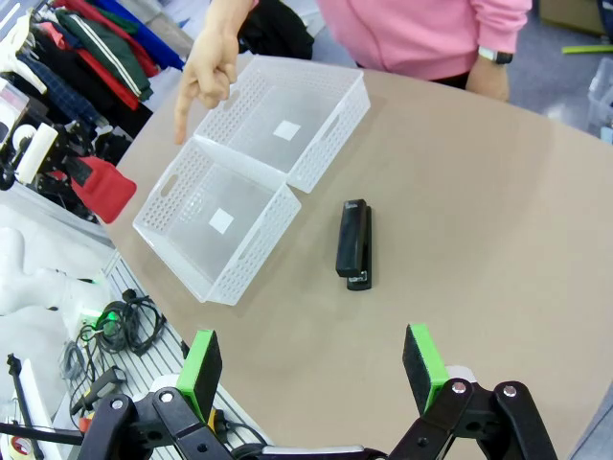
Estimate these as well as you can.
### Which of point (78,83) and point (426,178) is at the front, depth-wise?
Point (426,178).

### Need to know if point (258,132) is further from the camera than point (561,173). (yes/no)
Yes.

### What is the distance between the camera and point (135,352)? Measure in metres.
0.774m.

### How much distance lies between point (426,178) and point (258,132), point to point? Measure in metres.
0.357m.

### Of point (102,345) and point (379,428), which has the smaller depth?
Point (379,428).

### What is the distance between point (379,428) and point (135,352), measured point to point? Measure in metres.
0.665m.

